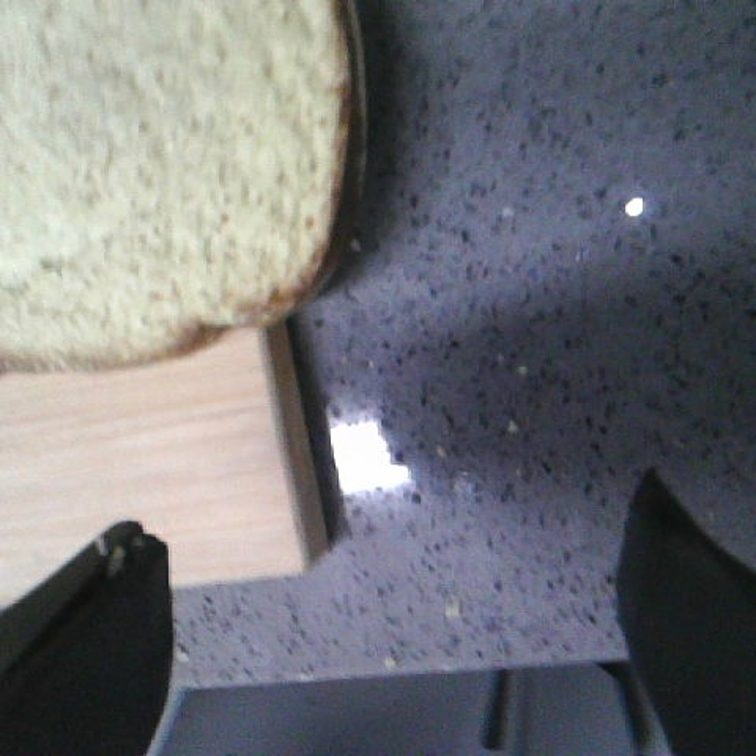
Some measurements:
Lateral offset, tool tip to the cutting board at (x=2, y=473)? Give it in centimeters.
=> It's 10.2 centimeters left.
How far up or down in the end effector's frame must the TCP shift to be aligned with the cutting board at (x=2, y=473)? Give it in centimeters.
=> It's 3.0 centimeters down in the gripper's frame.
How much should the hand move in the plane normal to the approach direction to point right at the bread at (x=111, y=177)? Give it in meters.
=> Go 0.061 meters left and 0.048 meters up.
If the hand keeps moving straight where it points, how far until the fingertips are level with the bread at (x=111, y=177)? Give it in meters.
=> I'd say 0.077 meters.
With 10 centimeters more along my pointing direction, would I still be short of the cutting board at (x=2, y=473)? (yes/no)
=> no
